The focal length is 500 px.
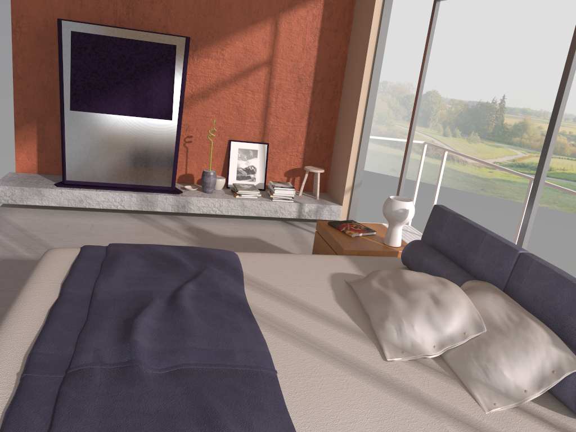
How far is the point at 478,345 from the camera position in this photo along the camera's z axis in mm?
2063

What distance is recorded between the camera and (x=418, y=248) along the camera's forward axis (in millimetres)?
3005

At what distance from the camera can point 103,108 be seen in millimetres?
4883

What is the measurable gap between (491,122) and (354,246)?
19038 mm

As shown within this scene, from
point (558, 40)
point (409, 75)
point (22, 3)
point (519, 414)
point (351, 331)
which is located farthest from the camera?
point (409, 75)

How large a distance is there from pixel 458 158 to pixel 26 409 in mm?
21431

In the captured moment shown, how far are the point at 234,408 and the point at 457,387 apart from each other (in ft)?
2.94

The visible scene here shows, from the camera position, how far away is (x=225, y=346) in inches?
78.0

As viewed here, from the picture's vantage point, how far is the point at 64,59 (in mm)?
4702

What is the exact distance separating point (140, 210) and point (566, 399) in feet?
14.8

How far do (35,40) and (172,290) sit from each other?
3.87 m

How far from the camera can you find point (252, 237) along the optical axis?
5.06m

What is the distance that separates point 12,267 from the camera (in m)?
3.73

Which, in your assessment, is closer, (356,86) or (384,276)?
(384,276)

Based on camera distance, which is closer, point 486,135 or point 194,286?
point 194,286

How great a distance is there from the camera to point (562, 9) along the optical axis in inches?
728

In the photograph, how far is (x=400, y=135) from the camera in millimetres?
22014

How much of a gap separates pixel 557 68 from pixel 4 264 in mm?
20462

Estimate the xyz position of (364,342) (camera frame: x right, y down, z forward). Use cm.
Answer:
(33, 56, 219)

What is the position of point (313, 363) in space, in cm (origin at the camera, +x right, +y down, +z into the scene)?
(10, 59, 198)

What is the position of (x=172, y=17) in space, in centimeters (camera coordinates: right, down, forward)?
(-120, -207, 518)

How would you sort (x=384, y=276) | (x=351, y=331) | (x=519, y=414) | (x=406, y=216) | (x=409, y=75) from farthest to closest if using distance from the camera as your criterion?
(x=409, y=75), (x=406, y=216), (x=384, y=276), (x=351, y=331), (x=519, y=414)

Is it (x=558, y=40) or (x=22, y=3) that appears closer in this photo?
(x=22, y=3)
